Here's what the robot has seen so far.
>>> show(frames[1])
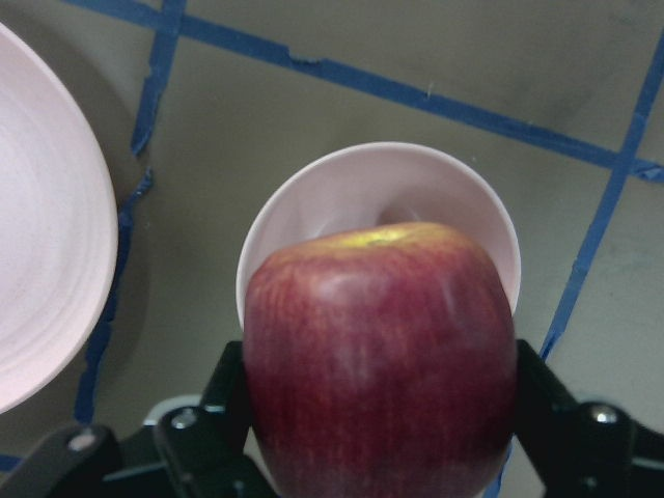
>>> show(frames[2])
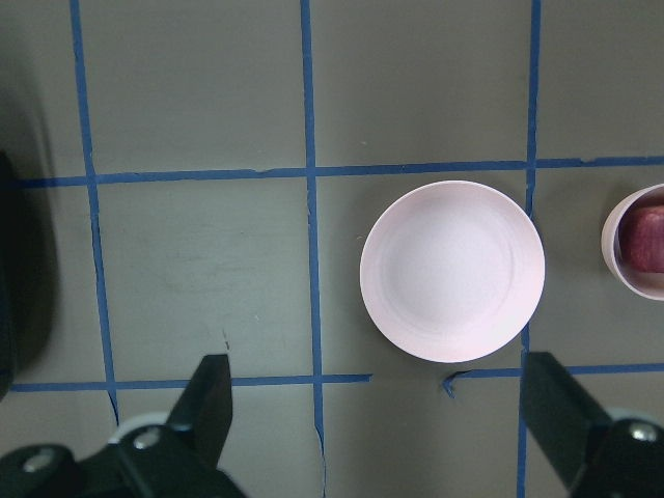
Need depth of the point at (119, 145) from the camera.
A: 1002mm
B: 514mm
B
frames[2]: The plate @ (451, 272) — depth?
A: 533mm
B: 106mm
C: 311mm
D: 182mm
A
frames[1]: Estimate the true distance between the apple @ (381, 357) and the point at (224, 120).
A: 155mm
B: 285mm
A
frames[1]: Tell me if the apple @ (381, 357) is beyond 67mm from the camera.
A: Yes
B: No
A
